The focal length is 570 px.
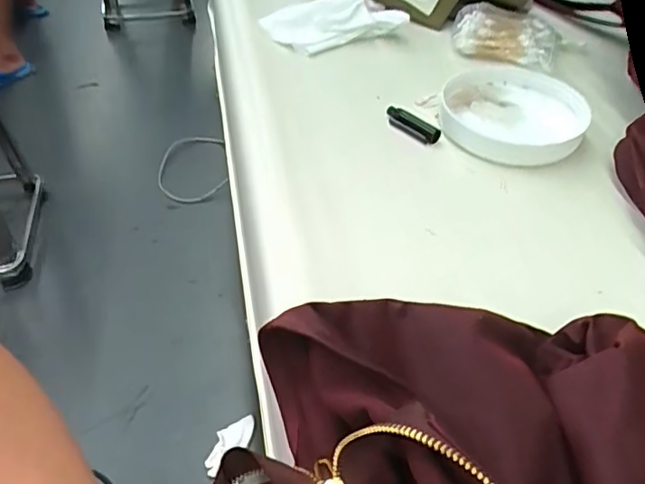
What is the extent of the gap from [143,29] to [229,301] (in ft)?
4.302

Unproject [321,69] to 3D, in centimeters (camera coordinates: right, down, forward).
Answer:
(-0.1, -16.7, 54.9)

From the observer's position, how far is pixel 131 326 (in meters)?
1.420

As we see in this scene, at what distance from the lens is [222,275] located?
4.127 ft

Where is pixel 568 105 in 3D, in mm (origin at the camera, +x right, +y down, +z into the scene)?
(190, -106, 438)

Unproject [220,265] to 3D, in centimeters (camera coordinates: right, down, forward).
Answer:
(-22.5, 5.1, 125.6)

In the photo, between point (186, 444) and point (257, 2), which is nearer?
point (257, 2)

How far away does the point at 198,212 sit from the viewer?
1.454 meters

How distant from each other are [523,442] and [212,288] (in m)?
1.124

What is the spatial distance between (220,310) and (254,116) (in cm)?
75.2

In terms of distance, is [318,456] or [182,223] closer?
[318,456]

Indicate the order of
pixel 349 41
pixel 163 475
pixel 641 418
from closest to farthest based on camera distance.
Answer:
1. pixel 641 418
2. pixel 349 41
3. pixel 163 475

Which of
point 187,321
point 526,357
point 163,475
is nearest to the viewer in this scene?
point 526,357

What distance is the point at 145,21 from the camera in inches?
81.59

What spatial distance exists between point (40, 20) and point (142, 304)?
173.6 cm

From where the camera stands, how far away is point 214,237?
4.419ft

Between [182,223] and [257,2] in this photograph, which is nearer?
[257,2]

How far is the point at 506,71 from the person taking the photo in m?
0.477

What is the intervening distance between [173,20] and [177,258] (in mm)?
1141

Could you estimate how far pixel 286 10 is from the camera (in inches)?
21.04

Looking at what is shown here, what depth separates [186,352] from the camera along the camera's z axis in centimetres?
132.6

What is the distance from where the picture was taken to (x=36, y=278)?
4.736 ft

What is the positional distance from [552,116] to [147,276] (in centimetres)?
119.6
